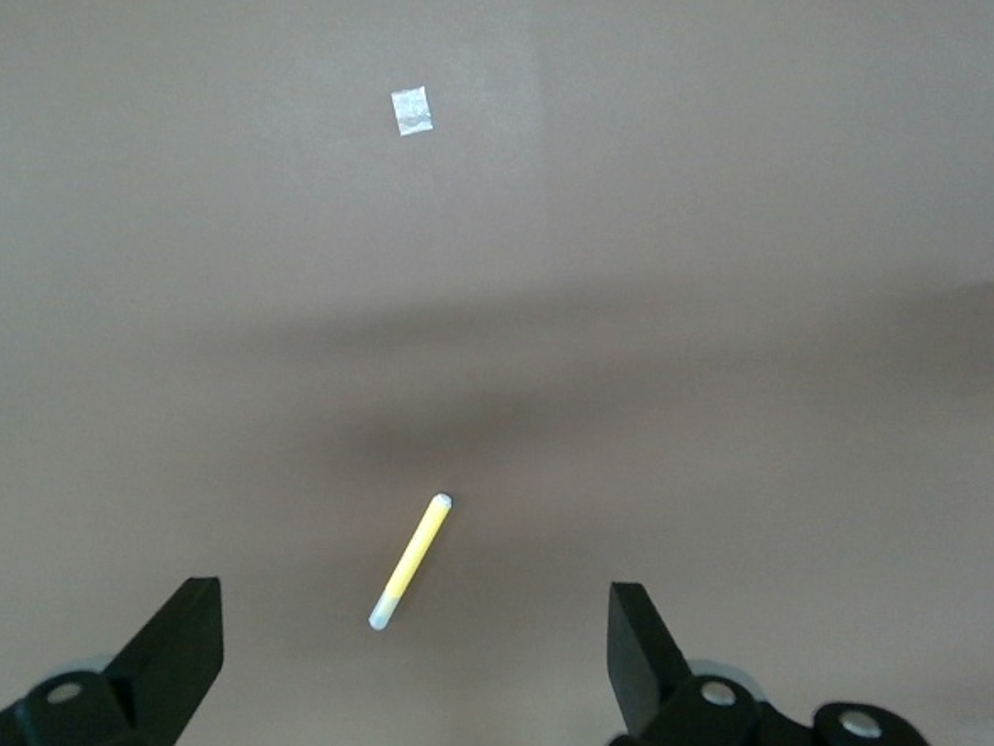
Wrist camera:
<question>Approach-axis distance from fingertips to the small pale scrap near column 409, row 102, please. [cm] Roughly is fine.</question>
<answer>32 cm.</answer>
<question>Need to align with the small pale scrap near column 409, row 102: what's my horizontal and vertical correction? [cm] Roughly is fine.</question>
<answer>2 cm to the left, 21 cm up.</answer>
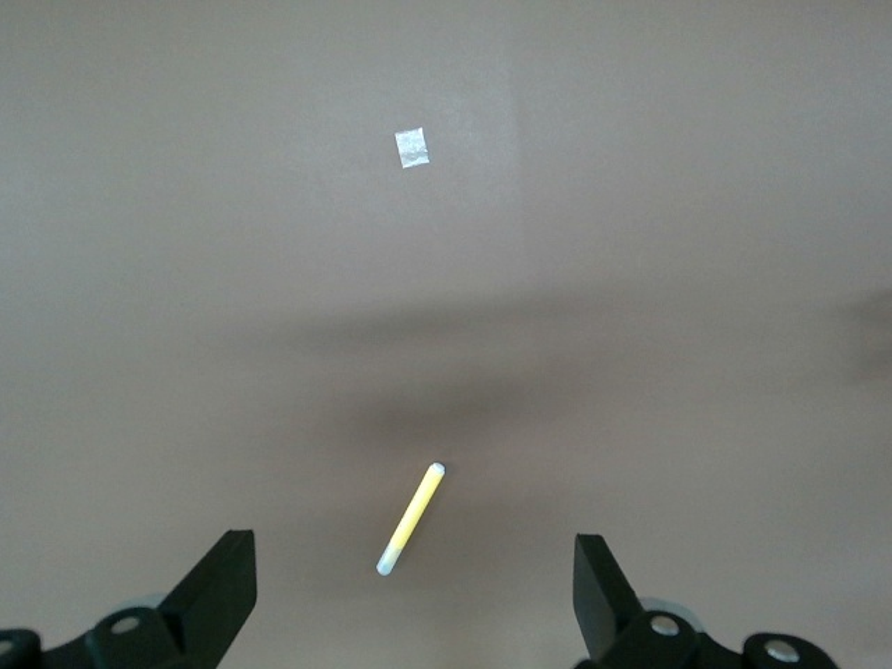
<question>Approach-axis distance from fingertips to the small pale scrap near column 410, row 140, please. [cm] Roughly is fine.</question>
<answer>32 cm.</answer>
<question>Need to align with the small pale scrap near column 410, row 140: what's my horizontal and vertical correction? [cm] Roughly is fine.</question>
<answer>2 cm to the left, 21 cm up.</answer>
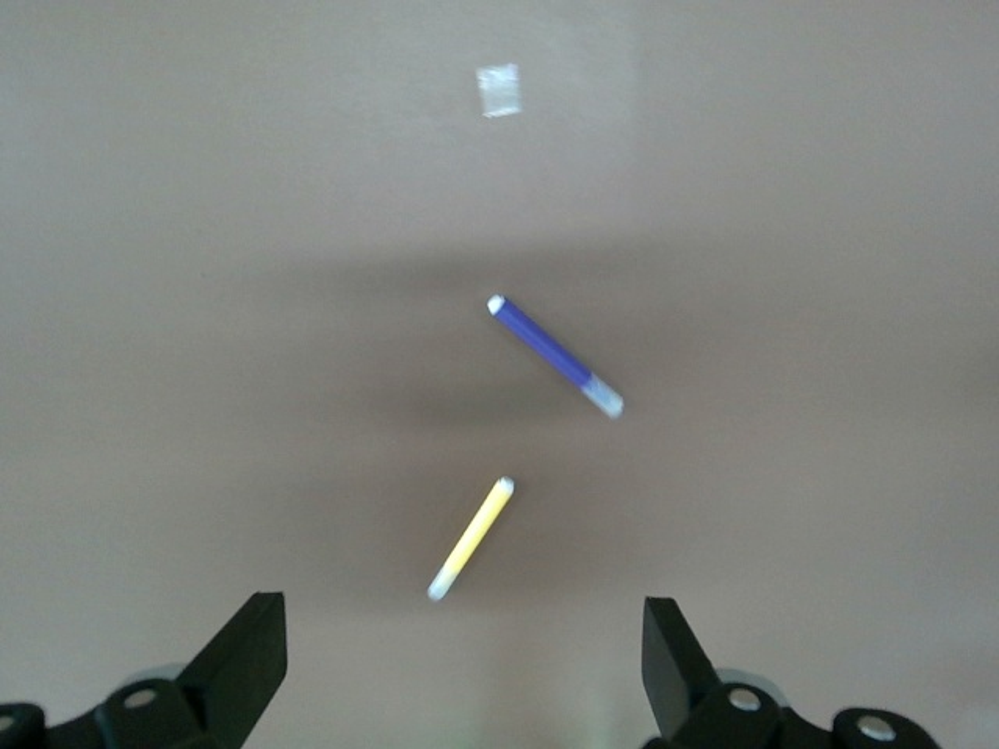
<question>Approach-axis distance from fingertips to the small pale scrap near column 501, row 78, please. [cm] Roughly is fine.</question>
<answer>26 cm.</answer>
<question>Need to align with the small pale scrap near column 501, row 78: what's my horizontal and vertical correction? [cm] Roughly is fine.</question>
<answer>1 cm to the right, 24 cm up.</answer>
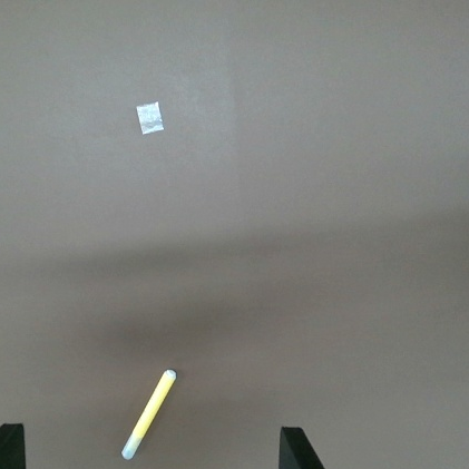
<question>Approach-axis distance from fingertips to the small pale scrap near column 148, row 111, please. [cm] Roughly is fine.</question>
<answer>32 cm.</answer>
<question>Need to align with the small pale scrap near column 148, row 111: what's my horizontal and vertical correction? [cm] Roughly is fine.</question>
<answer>2 cm to the left, 21 cm up.</answer>
